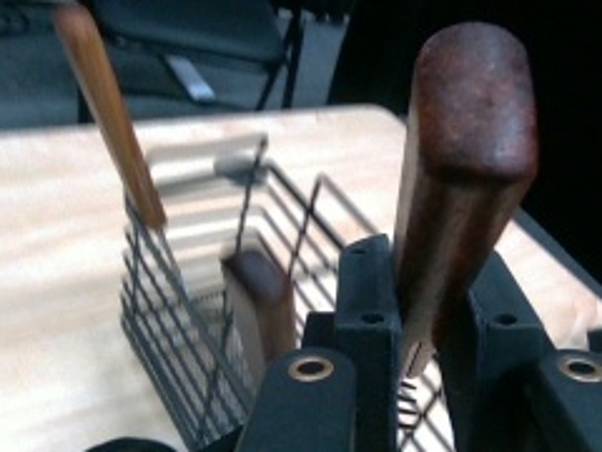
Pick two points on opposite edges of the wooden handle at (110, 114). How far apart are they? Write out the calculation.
True span ≈ 9.4 cm
Edges: (68, 7), (155, 226)
Apparent span = √((155 - 68)² + (226 - 7)²) = 236 px
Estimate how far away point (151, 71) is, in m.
1.741
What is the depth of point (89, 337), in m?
0.332
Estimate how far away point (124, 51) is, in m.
1.782
